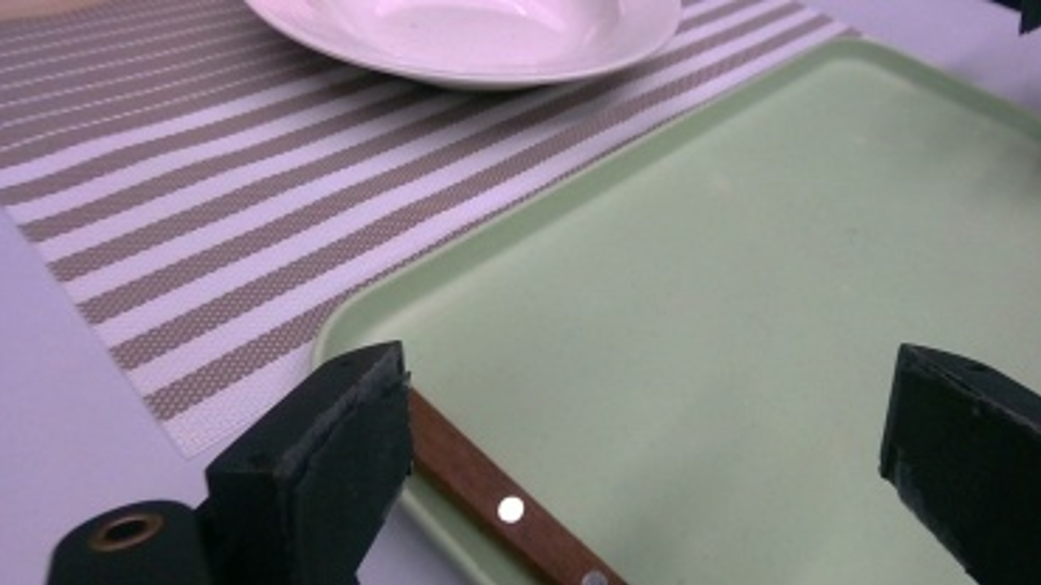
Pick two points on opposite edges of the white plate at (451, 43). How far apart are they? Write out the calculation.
Actual size ≈ 15.0 cm
Edges: (308, 45), (662, 45)
Size in pixels = 662 − 308 = 354 px
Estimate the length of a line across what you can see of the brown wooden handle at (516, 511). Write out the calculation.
Actual size ≈ 1.3 cm
Edges: (496, 535), (530, 497)
Size in pixels = √((530 − 496)² + (535 − 497)²) = 51 px
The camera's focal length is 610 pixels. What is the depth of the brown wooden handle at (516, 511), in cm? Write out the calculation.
Depth = focal length × actual size / size in pixels = 610 × 1.3 / 51 = 15.5 cm
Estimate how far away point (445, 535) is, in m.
0.149
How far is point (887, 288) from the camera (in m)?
0.245
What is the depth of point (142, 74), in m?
0.267
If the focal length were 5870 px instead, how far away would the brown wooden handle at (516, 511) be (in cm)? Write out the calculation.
Depth = focal length × actual size / size in pixels = 5870 × 1.3 / 51 = 149.6 cm
